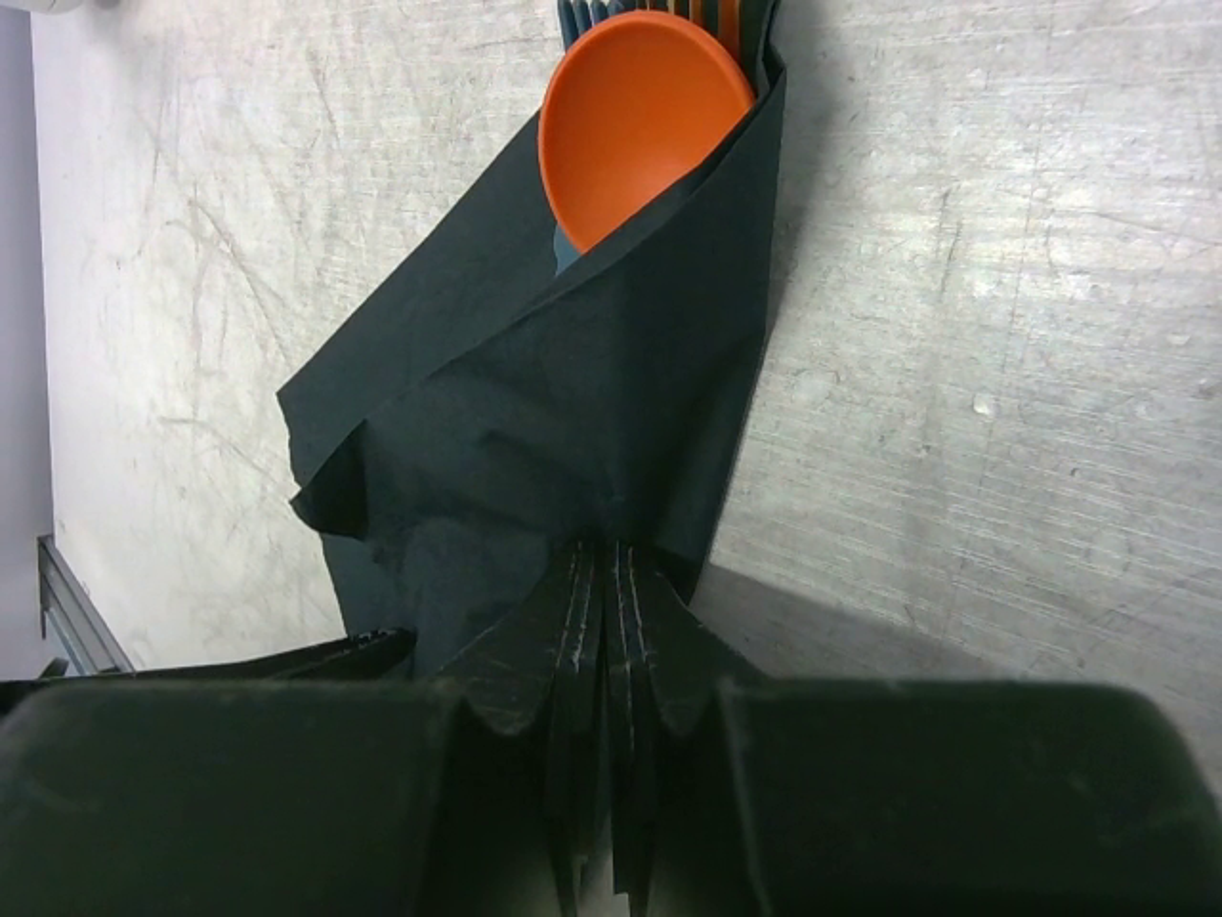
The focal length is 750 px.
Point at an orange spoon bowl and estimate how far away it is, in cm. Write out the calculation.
Position in the image: (646, 94)
Endpoints: (542, 177), (716, 40)
Span in the image = √((716 − 542)² + (177 − 40)²) = 221 px
Physical span ≈ 3.7 cm
Depth = focal length × physical span ÷ span in the image = 750 × 3.7 ÷ 221 = 12.6 cm
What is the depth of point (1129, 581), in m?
0.095
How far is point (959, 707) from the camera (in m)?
0.031
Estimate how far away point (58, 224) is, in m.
0.479
